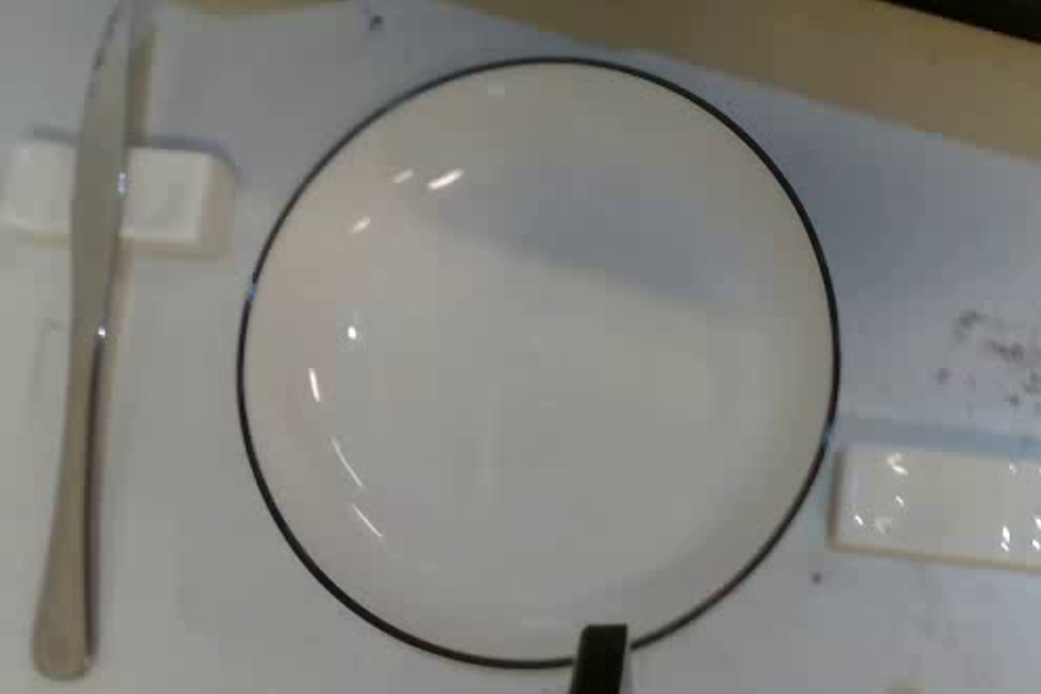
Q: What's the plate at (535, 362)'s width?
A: 17.8 centimeters
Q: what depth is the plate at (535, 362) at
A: 39.7 centimeters
